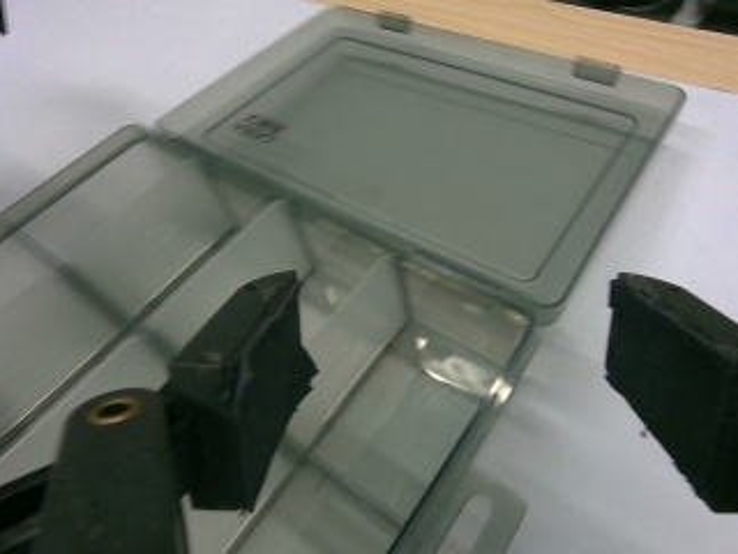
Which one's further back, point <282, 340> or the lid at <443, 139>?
the lid at <443, 139>
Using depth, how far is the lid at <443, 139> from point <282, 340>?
7.3 inches
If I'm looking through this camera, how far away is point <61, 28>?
15.5 inches
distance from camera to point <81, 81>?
13.5 inches
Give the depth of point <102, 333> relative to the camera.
8.0 inches
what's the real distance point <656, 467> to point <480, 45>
9.7 inches
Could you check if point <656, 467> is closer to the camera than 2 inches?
nope
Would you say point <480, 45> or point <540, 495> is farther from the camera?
point <480, 45>
